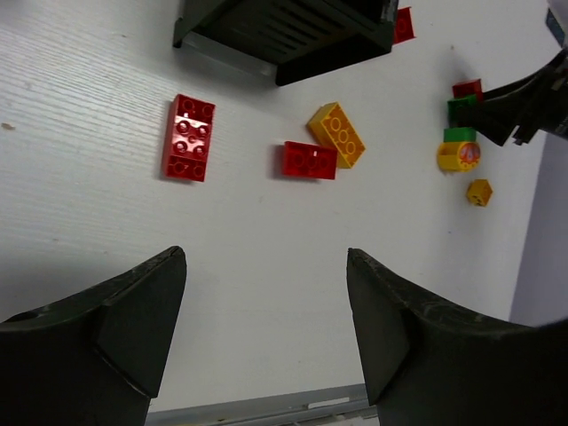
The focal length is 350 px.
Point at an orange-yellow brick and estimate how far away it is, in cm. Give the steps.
Position in the image: (330, 126)
Edges: (320, 109), (354, 164)
Apparent size = √((354 − 320)² + (164 − 109)²) = 65 px
True size ≈ 6.9 cm
Depth = focal length × true size ÷ apparent size = 350 × 6.9 ÷ 65 = 37.2 cm
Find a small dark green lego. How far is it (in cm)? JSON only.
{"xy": [454, 133], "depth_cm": 48.8}
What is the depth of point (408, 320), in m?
0.078
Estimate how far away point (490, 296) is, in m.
0.649
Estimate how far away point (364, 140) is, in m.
0.409
